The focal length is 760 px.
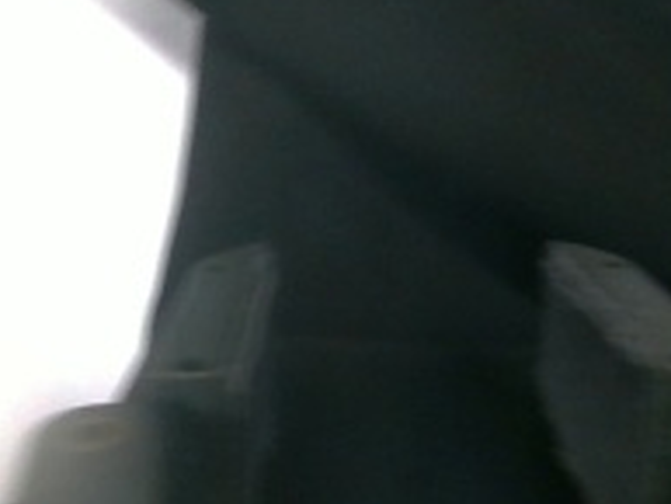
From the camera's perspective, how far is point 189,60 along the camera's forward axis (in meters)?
0.186

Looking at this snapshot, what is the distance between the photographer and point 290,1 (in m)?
0.176

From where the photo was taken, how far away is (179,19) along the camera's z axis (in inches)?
7.61

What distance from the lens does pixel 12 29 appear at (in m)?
0.199

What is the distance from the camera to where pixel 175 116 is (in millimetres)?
178

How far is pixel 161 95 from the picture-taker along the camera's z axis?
0.182 metres
